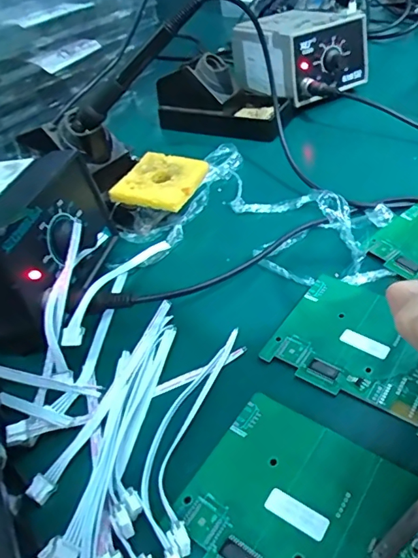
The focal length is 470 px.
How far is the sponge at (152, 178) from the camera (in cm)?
40.6
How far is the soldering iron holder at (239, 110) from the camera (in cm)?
54.9
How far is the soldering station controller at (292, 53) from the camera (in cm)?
60.4
